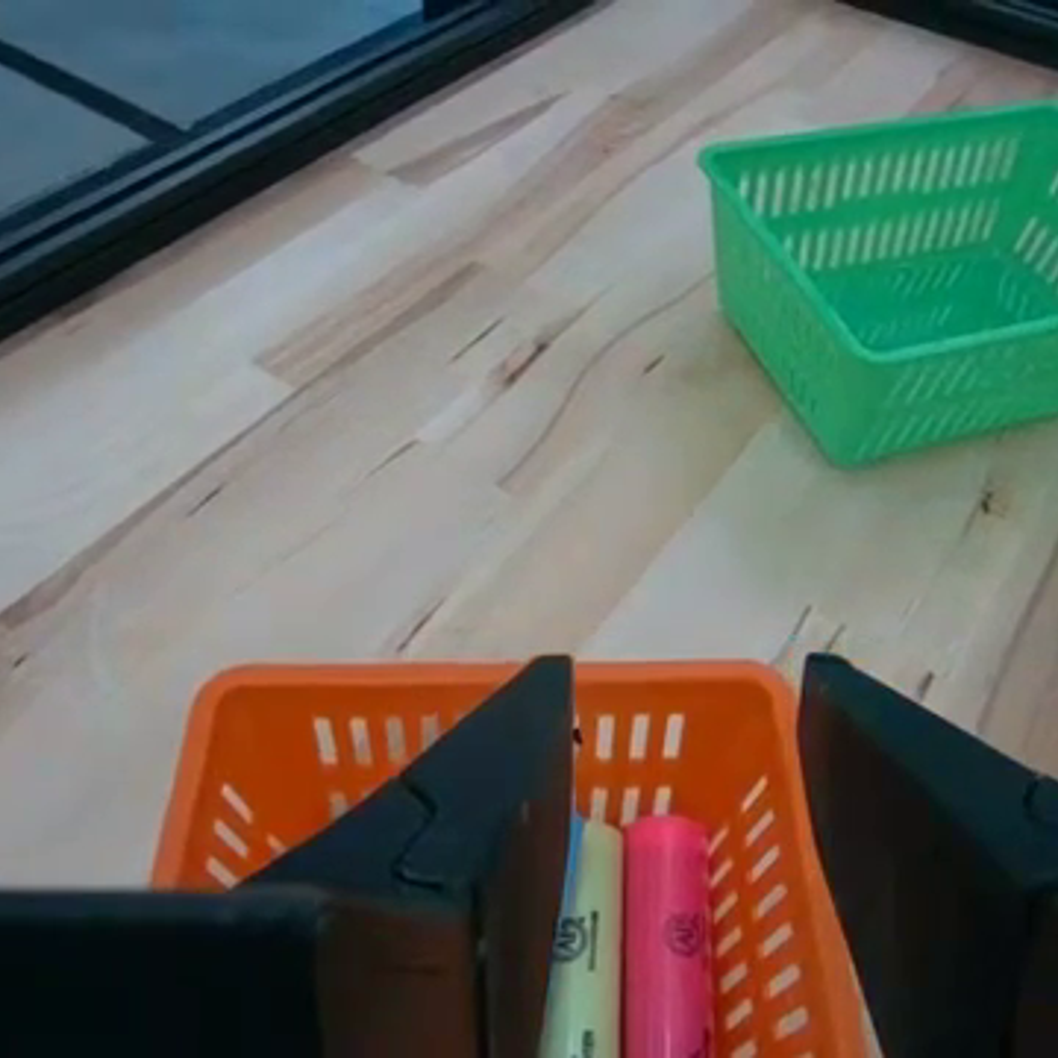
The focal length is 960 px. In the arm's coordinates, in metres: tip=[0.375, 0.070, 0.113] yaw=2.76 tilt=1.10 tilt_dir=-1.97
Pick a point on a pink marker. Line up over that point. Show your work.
Pink marker: pixel (668, 862)
Going straight down, the gripper lands at: (643, 991)
Error right in the image ≈ 0.006 m
Error up in the image ≈ 0.024 m
Image right, in the arm's axes = (cos(yaw), sin(yaw)) = (cos(2.76), sin(2.76)) = (-0.928, 0.372)
Image up, in the arm's axes = (-sin(yaw), cos(yaw)) = (-0.372, -0.928)
Move = error right × image right + error up × image up = 0.006 × (-0.928, 0.372) + 0.024 × (-0.372, -0.928) = (-0.014, -0.020) m
Target = tip + move = (0.375, 0.070) + (-0.014, -0.020) = (0.361, 0.050) m
Length of the move = √((-0.014)² + (-0.020)²) = 0.024 m
Lined up before moving (within 0.02 m)? 0.024 ≥ 0.02, so no
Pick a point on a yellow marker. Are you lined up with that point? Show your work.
Yellow marker: pixel (583, 985)
Going straight down, the gripper lands at: (643, 991)
Error right in the image ≈ -0.012 m
Error up in the image ≈ 0.000 m
Image right, in the arm's axes = (cos(yaw), sin(yaw)) = (cos(2.76), sin(2.76)) = (-0.928, 0.372)
Image up, in the arm's axes = (-sin(yaw), cos(yaw)) = (-0.372, -0.928)
Move = error right × image right + error up × image up = -0.012 × (-0.928, 0.372) + 0.000 × (-0.372, -0.928) = (0.011, -0.004) m
Target = tip + move = (0.375, 0.070) + (0.011, -0.004) = (0.386, 0.066) m
Length of the move = √(0.011² + (-0.004)²) = 0.012 m
Lined up (within 0.02 m)? 0.012 < 0.02, so yes
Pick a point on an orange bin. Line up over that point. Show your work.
Orange bin: pixel (310, 733)
Going straight down, the gripper lands at: (643, 991)
Error right in the image ≈ -0.066 m
Error up in the image ≈ 0.038 m
Image right, in the arm's axes = (cos(yaw), sin(yaw)) = (cos(2.76), sin(2.76)) = (-0.928, 0.372)
Image up, in the arm's axes = (-sin(yaw), cos(yaw)) = (-0.372, -0.928)
Move = error right × image right + error up × image up = -0.066 × (-0.928, 0.372) + 0.038 × (-0.372, -0.928) = (0.047, -0.060) m
Target = tip + move = (0.375, 0.070) + (0.047, -0.060) = (0.422, 0.010) m
Length of the move = √(0.047² + (-0.060)²) = 0.076 m
Lined up before moving (within 0.02 m)? 0.076 ≥ 0.02, so no
